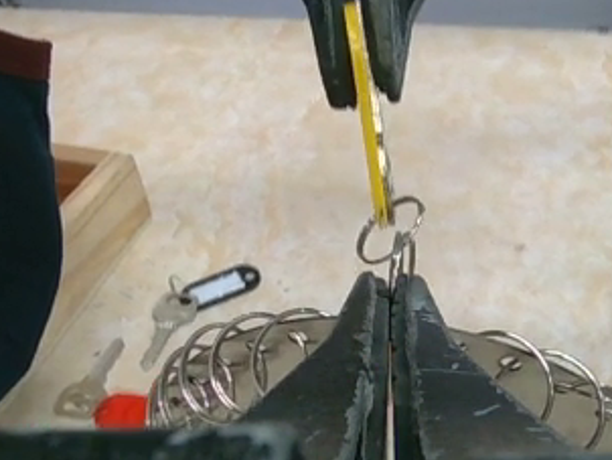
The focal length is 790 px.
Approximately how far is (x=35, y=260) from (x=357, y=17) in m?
0.24

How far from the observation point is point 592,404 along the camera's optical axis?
1.233ft

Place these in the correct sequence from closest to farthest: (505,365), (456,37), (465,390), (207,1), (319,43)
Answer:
(465,390) → (319,43) → (505,365) → (456,37) → (207,1)

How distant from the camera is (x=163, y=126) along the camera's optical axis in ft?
2.04

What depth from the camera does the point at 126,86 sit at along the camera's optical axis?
67.6cm

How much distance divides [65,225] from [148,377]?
3.79 inches

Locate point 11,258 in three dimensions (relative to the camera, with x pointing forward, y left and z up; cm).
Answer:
(35.8, 12.7, -1.2)

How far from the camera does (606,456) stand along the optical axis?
3.3 cm

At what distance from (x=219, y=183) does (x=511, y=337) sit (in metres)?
0.24

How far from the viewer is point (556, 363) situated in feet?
1.31

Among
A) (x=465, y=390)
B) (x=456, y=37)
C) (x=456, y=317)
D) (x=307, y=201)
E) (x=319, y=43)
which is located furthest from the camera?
(x=456, y=37)

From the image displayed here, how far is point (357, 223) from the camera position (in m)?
0.51

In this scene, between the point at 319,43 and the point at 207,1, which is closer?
the point at 319,43

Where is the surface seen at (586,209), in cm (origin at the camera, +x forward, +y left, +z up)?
(48.8, -17.8, 1.3)

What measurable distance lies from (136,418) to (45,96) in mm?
165

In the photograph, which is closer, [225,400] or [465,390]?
[465,390]

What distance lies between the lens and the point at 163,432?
0.04 metres

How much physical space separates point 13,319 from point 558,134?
37.5 cm

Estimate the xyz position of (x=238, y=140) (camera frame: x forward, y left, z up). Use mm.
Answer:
(594, 49, 67)

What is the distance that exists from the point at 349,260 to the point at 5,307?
0.645 feet

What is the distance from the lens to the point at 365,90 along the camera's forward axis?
164mm

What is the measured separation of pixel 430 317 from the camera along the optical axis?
0.12 meters

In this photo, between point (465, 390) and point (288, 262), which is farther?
point (288, 262)
